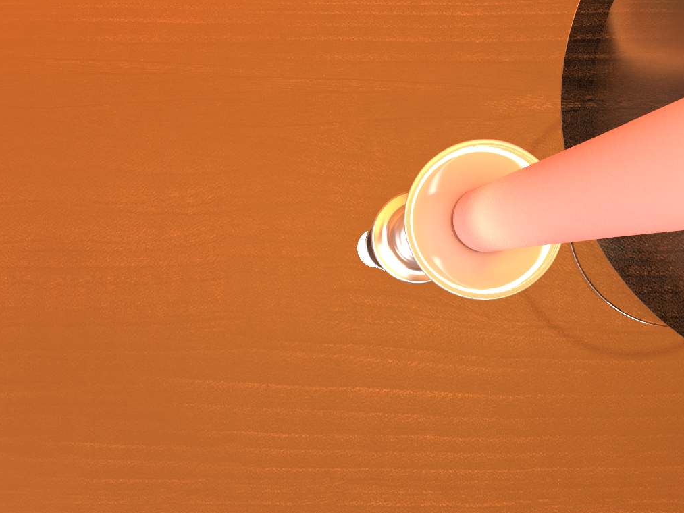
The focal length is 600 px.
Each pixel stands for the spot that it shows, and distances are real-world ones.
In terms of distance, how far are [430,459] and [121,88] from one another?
0.23m

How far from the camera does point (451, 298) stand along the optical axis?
28 cm

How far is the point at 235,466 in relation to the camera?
0.93 feet

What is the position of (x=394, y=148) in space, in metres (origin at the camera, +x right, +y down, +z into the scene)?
(0.02, -0.05, 0.28)

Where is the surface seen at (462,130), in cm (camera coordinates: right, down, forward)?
(6, -6, 28)

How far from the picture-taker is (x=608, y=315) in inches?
11.1

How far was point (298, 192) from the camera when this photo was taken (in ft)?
0.92

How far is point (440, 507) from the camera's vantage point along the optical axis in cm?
28

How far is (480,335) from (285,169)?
0.12 m

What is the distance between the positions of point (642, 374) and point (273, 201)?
19 centimetres

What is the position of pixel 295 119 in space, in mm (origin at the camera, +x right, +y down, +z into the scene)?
(-22, -64, 282)

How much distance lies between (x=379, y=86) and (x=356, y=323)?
11 centimetres

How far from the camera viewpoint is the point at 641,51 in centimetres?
28

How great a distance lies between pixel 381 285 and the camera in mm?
282

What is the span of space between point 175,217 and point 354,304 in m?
0.09

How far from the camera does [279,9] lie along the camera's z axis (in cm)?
28

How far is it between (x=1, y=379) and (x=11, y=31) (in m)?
0.16

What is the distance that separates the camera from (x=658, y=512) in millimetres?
282
